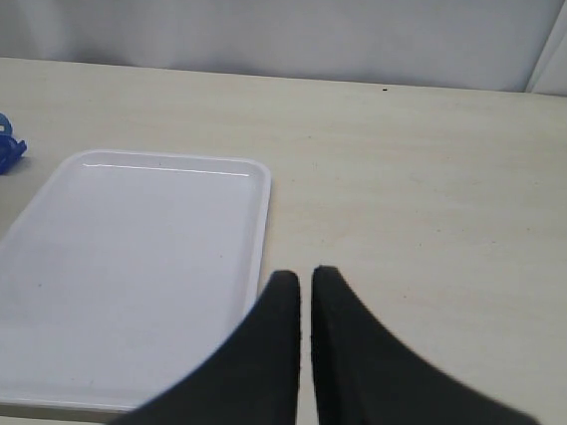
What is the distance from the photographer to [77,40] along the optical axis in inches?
28.20

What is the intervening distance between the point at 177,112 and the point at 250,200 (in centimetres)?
20.6

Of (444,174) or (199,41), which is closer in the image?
(444,174)

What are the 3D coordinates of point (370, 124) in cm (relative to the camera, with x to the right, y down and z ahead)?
(10.9, -11.0, 61.0)

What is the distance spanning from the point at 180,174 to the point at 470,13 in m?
0.433

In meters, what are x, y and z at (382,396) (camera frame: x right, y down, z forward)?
(0.012, 0.023, 0.063)

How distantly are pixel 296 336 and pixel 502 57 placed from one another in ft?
2.262

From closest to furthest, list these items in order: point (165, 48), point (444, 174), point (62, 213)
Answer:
point (62, 213), point (444, 174), point (165, 48)

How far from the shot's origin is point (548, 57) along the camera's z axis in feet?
2.158

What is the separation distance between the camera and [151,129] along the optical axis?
0.573 m

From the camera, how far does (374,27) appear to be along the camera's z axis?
656 mm

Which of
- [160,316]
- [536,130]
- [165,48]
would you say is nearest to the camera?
[160,316]

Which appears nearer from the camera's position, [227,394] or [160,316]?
[227,394]

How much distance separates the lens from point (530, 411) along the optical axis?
31.4 centimetres

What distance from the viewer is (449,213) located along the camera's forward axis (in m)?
0.471

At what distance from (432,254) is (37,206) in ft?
1.119

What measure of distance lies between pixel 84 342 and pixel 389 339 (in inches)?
11.93

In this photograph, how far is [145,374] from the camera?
0.320 metres

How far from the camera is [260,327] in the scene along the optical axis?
0.087 m

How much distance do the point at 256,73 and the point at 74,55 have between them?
27.6 cm

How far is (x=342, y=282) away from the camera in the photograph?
105 millimetres

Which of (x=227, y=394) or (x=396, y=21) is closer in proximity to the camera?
(x=227, y=394)

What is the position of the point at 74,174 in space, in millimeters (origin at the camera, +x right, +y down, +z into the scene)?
(-203, -37, 478)
